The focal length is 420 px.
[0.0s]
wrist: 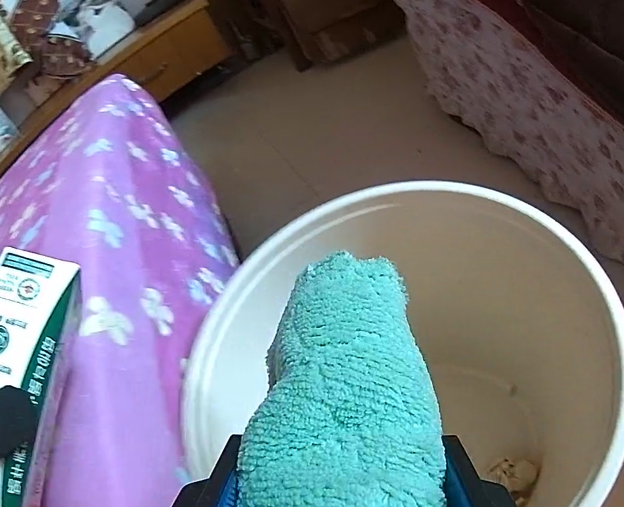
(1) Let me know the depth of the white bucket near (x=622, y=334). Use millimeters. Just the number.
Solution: 164
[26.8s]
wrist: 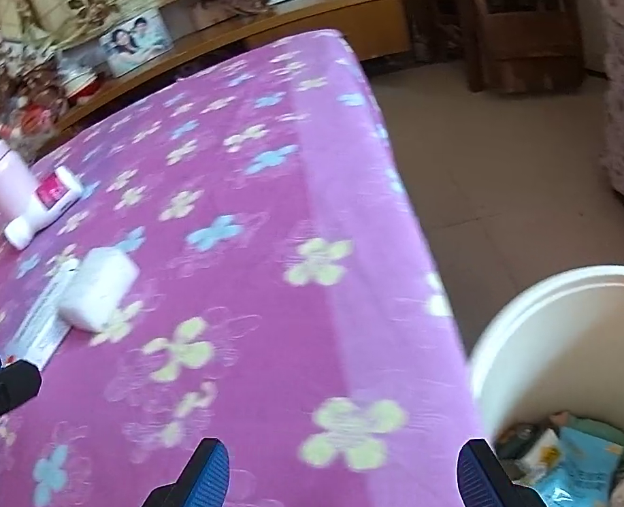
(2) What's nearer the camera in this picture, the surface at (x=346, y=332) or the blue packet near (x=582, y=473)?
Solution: surface at (x=346, y=332)
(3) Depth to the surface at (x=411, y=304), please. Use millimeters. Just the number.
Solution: 204
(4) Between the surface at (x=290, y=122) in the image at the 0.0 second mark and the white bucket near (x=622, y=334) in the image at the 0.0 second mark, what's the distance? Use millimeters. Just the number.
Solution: 1097
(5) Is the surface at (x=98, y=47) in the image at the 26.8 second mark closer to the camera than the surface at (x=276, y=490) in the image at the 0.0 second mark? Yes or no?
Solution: No.
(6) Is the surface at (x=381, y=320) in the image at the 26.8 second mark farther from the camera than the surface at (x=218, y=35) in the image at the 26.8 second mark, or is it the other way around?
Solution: surface at (x=218, y=35) in the image at the 26.8 second mark
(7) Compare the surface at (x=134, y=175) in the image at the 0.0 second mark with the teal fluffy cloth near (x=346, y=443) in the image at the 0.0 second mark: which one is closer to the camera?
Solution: teal fluffy cloth near (x=346, y=443) in the image at the 0.0 second mark
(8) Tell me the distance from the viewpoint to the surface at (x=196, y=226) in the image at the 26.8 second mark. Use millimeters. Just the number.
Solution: 319
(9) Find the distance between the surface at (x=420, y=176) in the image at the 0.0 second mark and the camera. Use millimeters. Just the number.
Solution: 815
